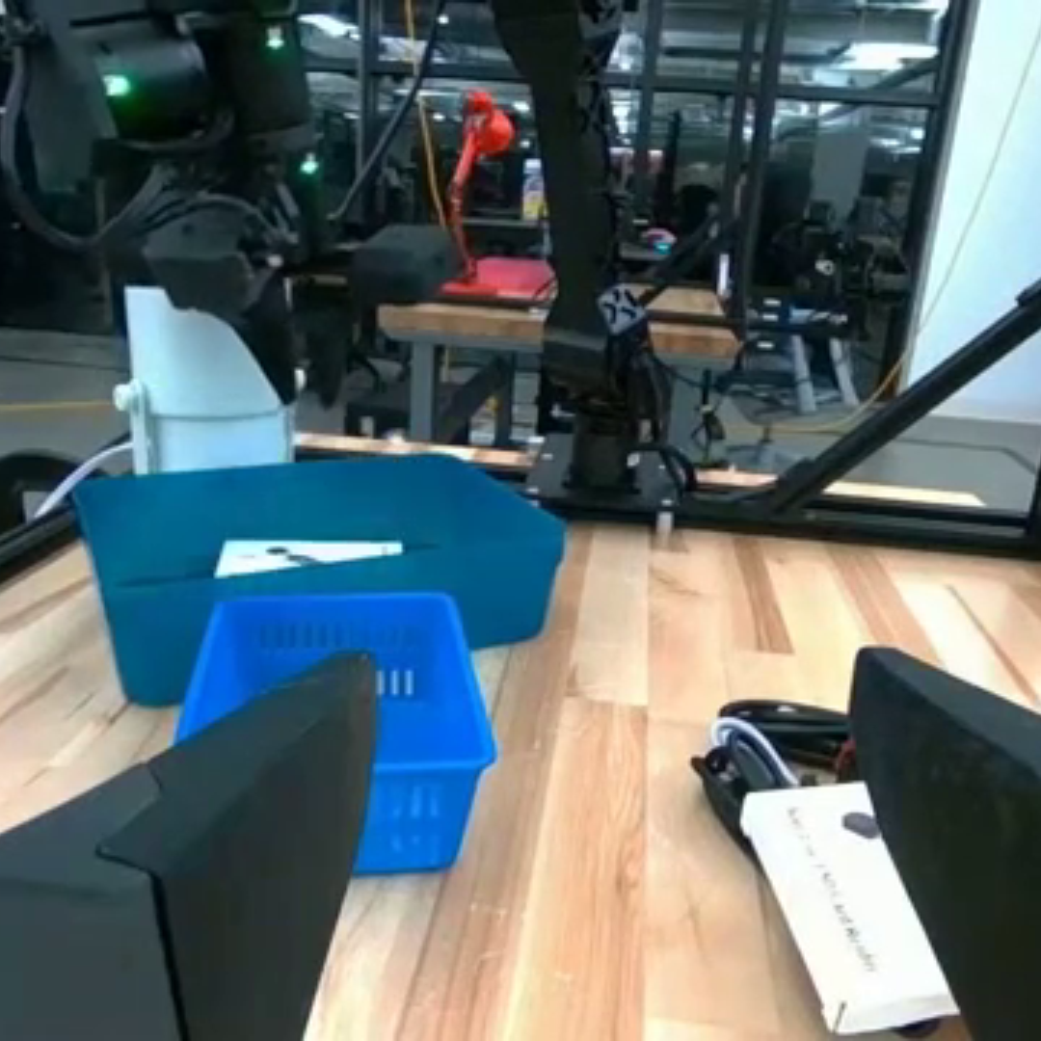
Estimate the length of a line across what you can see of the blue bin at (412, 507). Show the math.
Physical size ≈ 25.6 cm
Edges: (103, 598), (549, 516)
Size in the image = √((549 - 103)² + (598 - 516)²) = 453 px
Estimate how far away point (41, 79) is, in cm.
40.9
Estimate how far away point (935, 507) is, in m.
0.806
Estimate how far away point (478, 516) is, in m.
0.641
